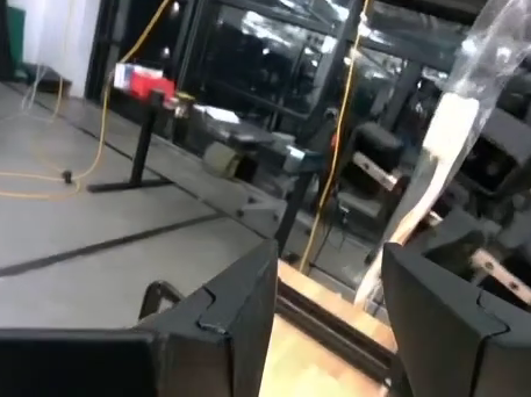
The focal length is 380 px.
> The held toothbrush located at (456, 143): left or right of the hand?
Right.
